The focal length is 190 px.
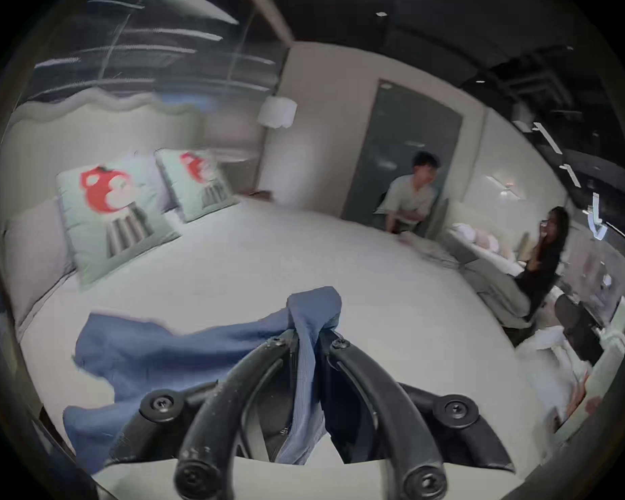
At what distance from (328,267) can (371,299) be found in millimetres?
200

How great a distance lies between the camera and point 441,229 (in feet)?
8.16

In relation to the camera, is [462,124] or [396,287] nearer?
[396,287]

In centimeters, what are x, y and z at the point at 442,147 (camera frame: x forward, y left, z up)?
(216.1, -192.1, 153.7)

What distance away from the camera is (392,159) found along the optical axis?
2.39 m

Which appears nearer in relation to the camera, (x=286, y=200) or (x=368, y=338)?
(x=368, y=338)

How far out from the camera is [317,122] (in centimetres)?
231.0

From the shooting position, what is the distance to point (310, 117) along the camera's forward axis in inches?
90.13

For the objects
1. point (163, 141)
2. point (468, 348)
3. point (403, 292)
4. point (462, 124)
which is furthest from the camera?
point (462, 124)

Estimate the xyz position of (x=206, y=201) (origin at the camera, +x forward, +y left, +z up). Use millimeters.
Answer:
(849, 530, 241)

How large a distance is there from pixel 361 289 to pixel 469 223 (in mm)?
2904

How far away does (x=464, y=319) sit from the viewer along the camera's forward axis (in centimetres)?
55.2

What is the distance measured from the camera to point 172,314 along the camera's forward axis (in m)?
0.35

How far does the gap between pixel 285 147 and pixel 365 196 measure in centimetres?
136.0

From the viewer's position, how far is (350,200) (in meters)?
2.73

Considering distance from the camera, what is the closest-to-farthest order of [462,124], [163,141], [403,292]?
[403,292] → [163,141] → [462,124]

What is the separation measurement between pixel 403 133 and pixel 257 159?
2099 mm

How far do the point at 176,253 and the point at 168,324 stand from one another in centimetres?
31.3

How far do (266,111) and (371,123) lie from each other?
1.46m

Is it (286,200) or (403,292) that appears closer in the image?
(403,292)

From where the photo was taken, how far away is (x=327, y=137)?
2.39m

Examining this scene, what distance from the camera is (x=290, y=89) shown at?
213.1cm

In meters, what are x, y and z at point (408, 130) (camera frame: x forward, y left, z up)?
(2.170, -1.359, 1.705)
